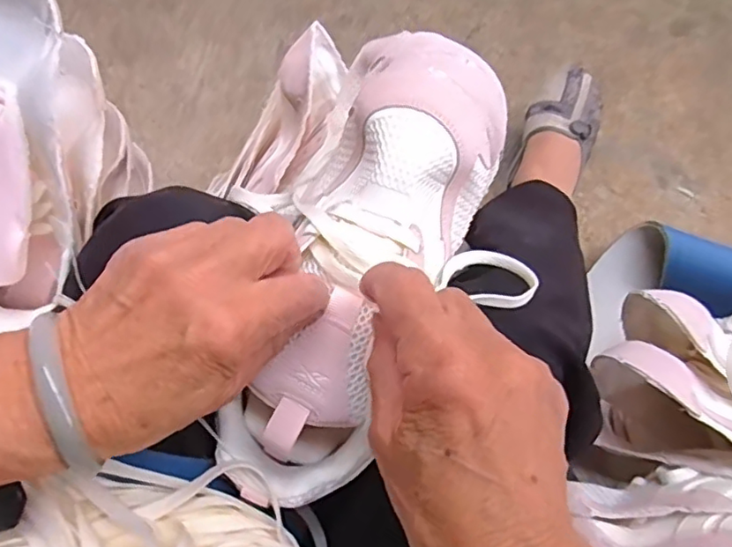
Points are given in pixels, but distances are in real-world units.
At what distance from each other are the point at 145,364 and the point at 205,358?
0.023 metres

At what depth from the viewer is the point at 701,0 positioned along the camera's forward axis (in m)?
0.812

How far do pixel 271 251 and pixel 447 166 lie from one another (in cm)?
10.7

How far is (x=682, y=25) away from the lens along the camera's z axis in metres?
0.798

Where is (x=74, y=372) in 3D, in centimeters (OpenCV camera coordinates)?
(-10.8, 3.6, 21.7)

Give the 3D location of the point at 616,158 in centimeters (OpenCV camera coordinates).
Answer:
(32.6, -15.1, 76.9)

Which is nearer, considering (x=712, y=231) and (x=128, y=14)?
(x=712, y=231)

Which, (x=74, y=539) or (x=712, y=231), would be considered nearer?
(x=74, y=539)

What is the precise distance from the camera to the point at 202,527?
11.41 inches

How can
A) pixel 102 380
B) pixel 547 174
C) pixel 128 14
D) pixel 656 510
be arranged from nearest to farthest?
pixel 102 380, pixel 656 510, pixel 547 174, pixel 128 14

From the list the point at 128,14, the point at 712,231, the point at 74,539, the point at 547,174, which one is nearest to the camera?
the point at 74,539

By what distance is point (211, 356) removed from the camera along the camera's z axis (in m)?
0.220

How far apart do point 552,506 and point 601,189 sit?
630mm

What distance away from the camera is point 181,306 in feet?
0.713

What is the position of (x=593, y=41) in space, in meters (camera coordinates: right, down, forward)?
(0.308, -0.314, 0.798)

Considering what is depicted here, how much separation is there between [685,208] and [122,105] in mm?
751

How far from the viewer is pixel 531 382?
0.207 metres

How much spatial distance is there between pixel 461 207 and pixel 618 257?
44.3 cm

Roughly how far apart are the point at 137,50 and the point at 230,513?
2.356ft

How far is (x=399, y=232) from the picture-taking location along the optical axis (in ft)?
0.944

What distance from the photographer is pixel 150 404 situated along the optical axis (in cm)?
22.1

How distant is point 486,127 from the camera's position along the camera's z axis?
1.029 feet

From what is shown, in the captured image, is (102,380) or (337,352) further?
(337,352)
